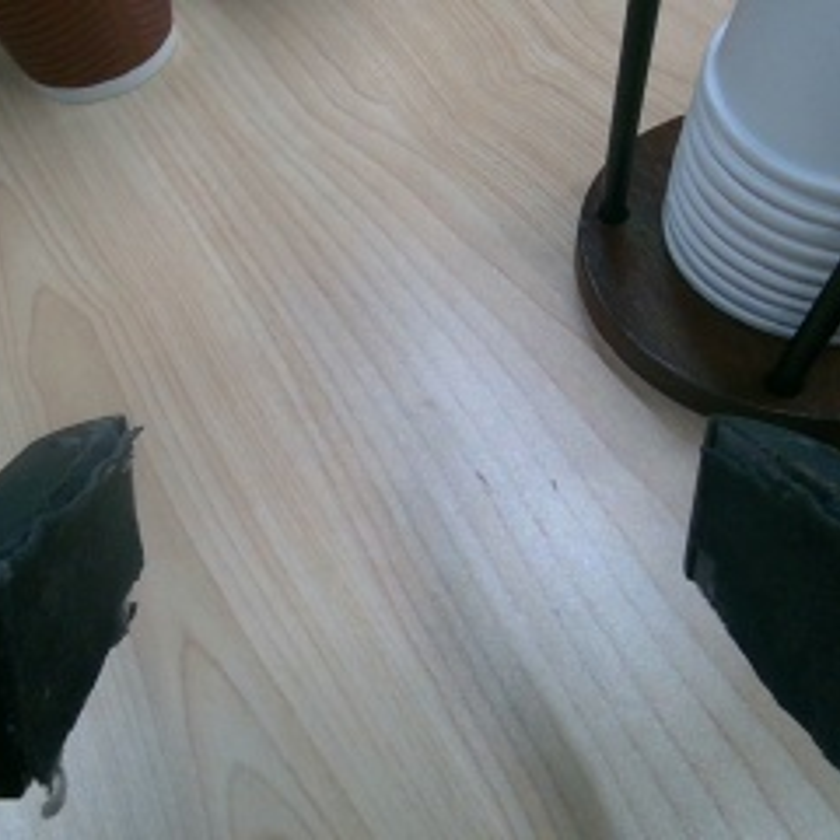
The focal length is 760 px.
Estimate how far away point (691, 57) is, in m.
0.252
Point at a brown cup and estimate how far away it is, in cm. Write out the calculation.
Pixel: (89, 43)
Edge pixels: (8, 50), (169, 50)
Span in the image = 169 - 8 = 161 px
True span ~ 5.8 cm
Depth = focal length * true span / span in the image = 760 * 5.8 / 161 = 27.4 cm
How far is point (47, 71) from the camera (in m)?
0.279
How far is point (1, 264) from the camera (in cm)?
25.0
